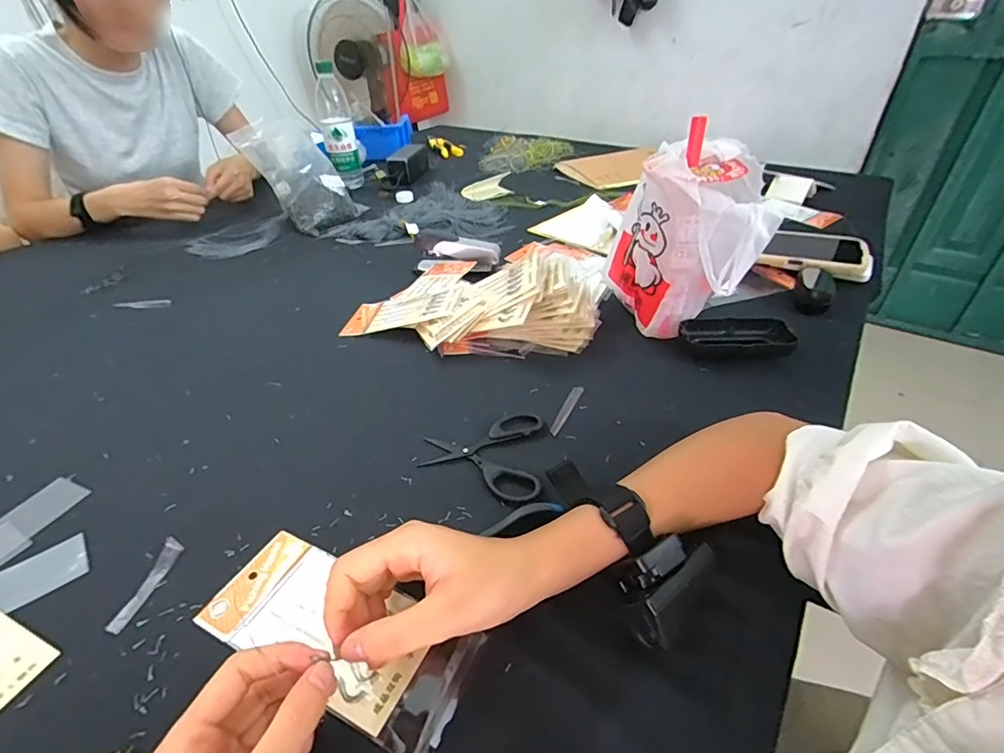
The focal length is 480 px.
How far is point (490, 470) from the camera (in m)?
0.40
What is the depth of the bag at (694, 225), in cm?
48.9
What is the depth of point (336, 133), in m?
0.93
